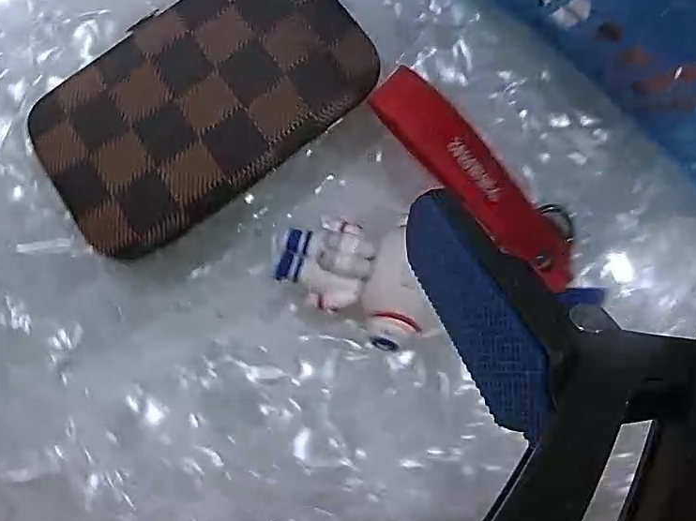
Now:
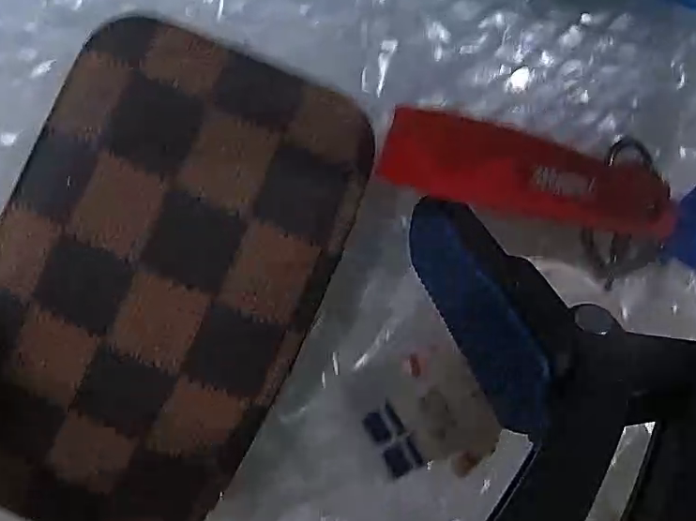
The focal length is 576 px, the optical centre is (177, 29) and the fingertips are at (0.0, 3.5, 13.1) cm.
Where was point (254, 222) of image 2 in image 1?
[285, 78]
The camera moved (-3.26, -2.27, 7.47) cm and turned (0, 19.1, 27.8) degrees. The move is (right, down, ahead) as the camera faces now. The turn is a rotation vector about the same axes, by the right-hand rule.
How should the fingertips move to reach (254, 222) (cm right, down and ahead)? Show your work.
Same point in image 1: (285, 78)
Lens distortion: small
Without the rotation = (285, 78) rotated by (0, -19.1, -27.8) degrees = (109, 68)
Shift in y = 68 - 222 = -154 px
Pixels from centre = 68 - 29 = 39 px
Depth = (focal length × move down - pixels from centre × move ahead) / shift = (576 × (-2.27) - 39 × 7.47) / (-154) = (-1307.52 - 291.33) / (-154) = -1598.85 / (-154) = 10.4 cm
Right of the camera ≈ 1.5 cm
Down from the camera ≈ 3.7 cm
From the fingertips = (right, down, depth) - fingertips = (1.5, 3.7, 10.4) - (0.0, 3.5, 13.1) = (1.5, 0.2, -2.7) cm
Would closing now pinch that exact spot? maybe
